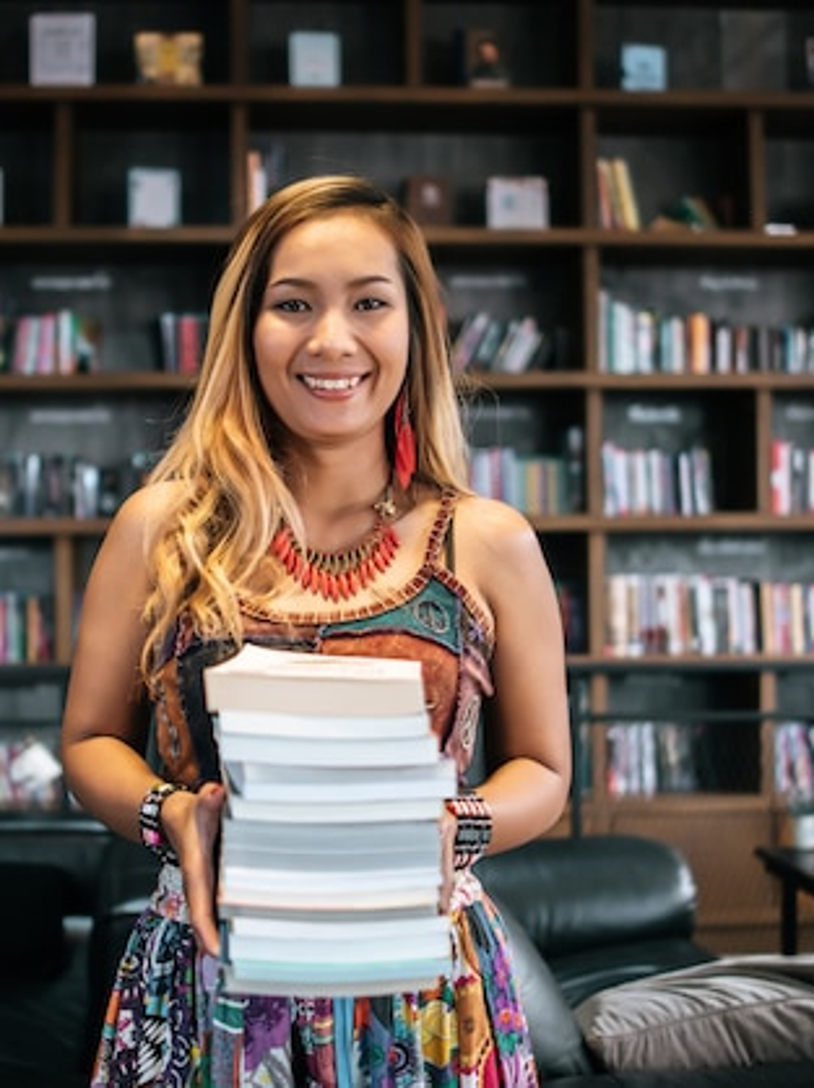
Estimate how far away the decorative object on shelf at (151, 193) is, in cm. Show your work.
Opposite edges: (153, 167), (153, 228)
Physical size ≈ 19.0 cm
Size in the image = 228 - 167 = 61 px
Focal length ≈ 1510 px
Depth = focal length * physical size / size in the image = 1510 * 19.0 / 61 = 470.3 cm
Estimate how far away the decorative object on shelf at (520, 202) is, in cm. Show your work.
Opposite edges: (485, 202), (549, 202)
Physical size ≈ 20.3 cm
Size in the image = 549 - 485 = 64 px
Depth = focal length * physical size / size in the image = 1510 * 20.3 / 64 = 479.0 cm
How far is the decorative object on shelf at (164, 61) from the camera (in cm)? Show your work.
Opposite edges: (135, 58), (203, 58)
Physical size ≈ 21.0 cm
Size in the image = 203 - 135 = 68 px
Depth = focal length * physical size / size in the image = 1510 * 21.0 / 68 = 466.3 cm
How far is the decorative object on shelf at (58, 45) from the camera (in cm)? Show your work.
Opposite edges: (61, 12), (61, 86)
Physical size ≈ 23.2 cm
Size in the image = 86 - 12 = 74 px
Depth = focal length * physical size / size in the image = 1510 * 23.2 / 74 = 473.4 cm
